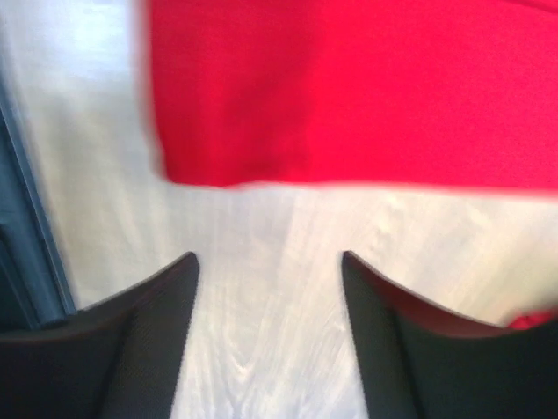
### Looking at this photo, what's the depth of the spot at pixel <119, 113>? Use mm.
146 mm

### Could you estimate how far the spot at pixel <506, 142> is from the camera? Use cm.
19 cm

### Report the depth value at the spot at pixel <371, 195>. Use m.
0.20 m

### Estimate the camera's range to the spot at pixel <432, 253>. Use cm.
25 cm

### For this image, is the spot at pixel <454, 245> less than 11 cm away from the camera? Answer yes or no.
no

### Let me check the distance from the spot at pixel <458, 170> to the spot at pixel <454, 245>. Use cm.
7 cm

